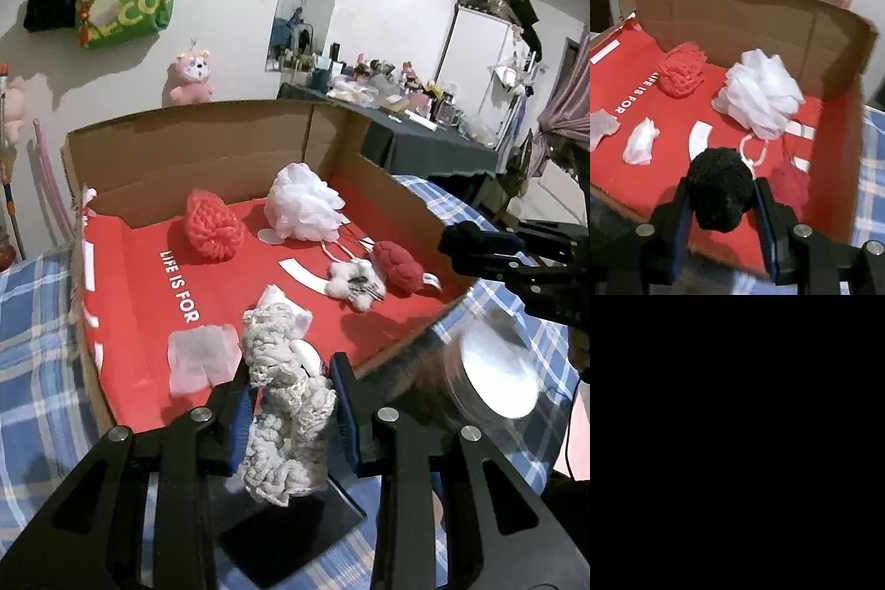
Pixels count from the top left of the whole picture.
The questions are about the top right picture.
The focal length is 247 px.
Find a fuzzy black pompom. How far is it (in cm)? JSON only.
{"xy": [722, 189], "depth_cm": 9.8}
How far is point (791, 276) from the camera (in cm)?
6.5
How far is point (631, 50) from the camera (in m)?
0.360
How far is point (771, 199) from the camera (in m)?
0.097
